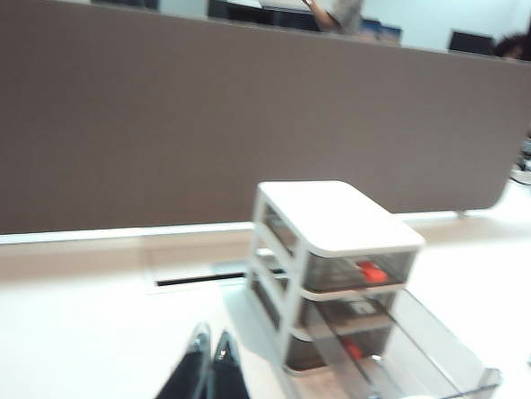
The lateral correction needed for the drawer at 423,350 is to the right.
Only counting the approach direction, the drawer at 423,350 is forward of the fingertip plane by 0.220 metres.
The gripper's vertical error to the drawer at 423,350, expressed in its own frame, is 0.270 metres down.
